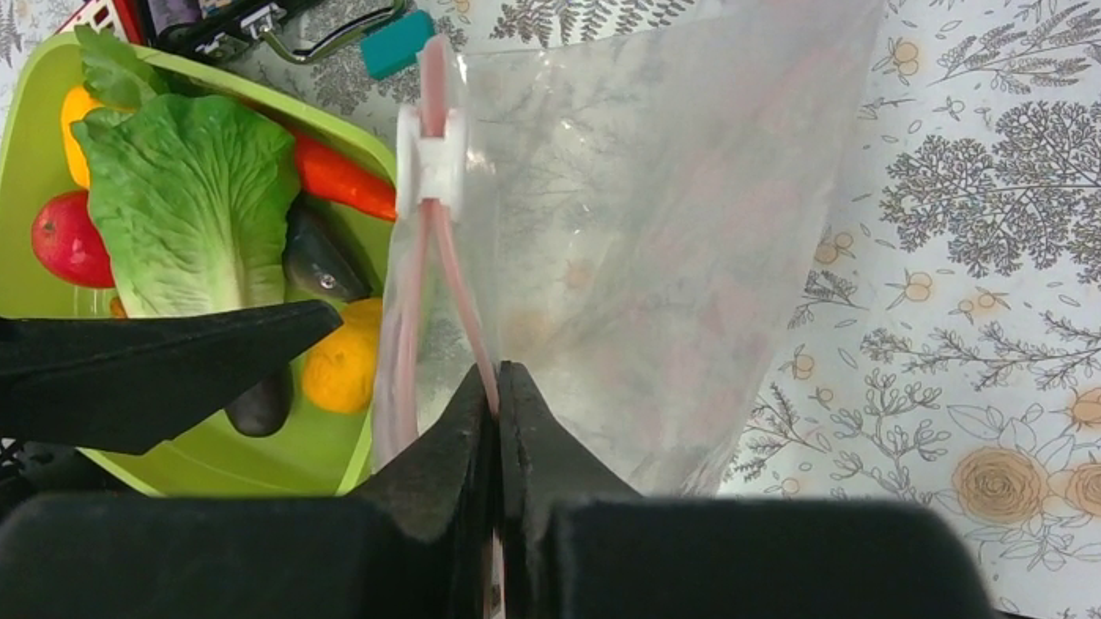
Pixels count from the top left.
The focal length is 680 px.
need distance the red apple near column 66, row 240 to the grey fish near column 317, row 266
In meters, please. About 0.196 m apart.
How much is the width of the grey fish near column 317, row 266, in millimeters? I'd say 37 mm.
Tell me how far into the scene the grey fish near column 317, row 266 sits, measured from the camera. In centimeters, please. That's 43.7 cm.
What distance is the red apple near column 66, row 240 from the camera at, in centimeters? Its depth is about 47.9 cm.
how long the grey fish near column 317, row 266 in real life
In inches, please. I'd say 2.4 in.
